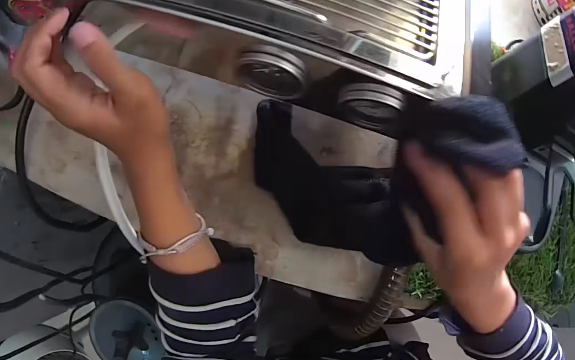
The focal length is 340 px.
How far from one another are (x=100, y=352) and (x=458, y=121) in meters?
0.407

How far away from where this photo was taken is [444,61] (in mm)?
164

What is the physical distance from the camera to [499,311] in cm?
19.7

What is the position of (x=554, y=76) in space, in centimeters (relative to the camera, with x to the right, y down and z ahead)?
(22.3, -8.1, 20.7)

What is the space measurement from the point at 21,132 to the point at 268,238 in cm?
24.5

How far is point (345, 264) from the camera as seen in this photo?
28.9 cm

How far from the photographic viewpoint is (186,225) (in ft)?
0.759

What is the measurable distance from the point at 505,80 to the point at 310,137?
0.207 meters

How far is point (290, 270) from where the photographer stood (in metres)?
0.280

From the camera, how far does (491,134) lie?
0.494ft

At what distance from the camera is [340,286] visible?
286 millimetres

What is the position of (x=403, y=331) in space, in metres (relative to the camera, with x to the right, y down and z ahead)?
(0.174, 0.235, 0.462)

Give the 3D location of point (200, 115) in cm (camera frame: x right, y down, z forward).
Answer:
(-7.6, -5.6, 28.6)

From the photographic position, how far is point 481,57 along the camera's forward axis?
0.597 ft

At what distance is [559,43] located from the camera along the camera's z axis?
0.200 meters
